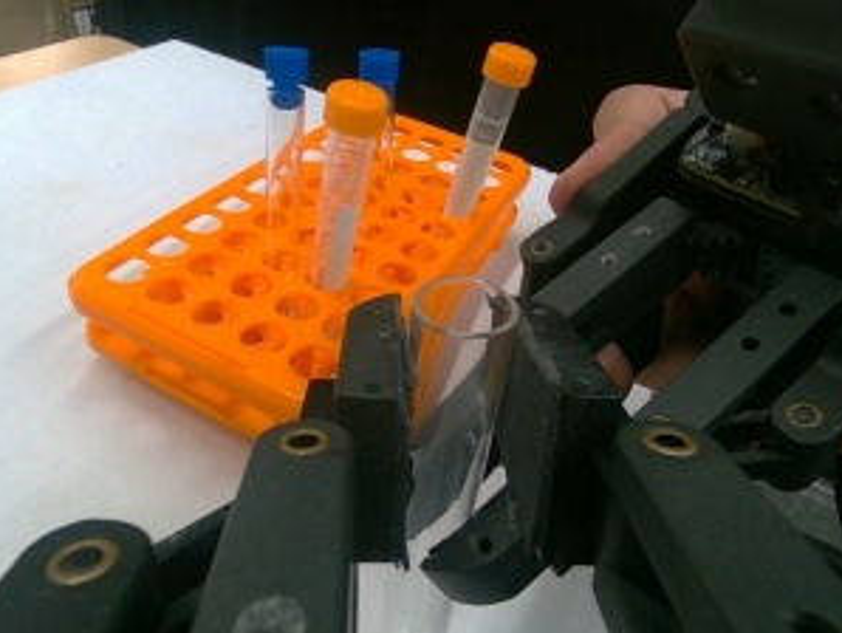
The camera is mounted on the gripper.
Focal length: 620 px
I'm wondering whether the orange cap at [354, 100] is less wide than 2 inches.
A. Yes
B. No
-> A. Yes
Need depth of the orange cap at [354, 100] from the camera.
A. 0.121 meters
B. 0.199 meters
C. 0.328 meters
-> B. 0.199 meters
